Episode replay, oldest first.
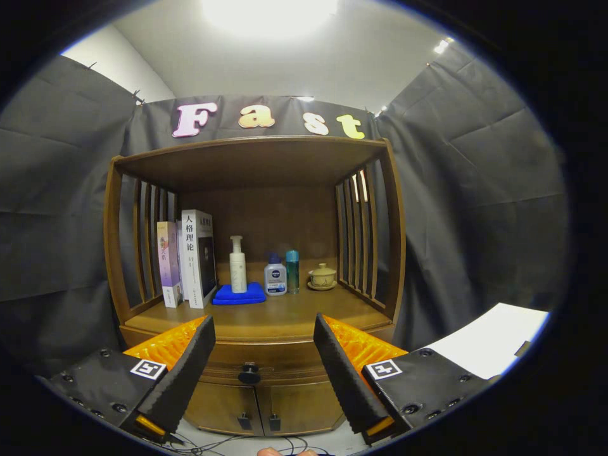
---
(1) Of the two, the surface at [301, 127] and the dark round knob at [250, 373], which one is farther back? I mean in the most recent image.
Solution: the surface at [301, 127]
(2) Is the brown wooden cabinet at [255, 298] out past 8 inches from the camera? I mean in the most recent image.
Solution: yes
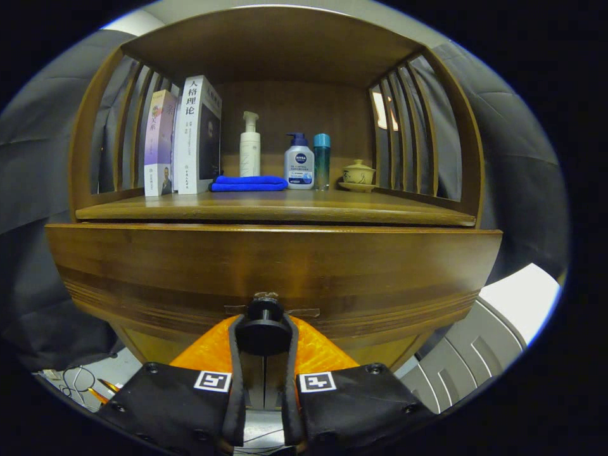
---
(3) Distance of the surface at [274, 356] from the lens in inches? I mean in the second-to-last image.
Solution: 11.1 inches
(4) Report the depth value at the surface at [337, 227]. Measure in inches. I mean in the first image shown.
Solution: 26.2 inches
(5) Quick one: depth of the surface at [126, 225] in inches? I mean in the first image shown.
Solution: 27.6 inches
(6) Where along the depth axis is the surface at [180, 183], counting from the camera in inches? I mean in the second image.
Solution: 11.1 inches
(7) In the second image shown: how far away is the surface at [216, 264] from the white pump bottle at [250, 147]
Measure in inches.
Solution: 12.8 inches
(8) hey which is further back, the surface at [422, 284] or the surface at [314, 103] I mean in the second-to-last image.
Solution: the surface at [314, 103]
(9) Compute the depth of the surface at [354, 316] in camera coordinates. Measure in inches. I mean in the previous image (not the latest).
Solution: 14.8 inches
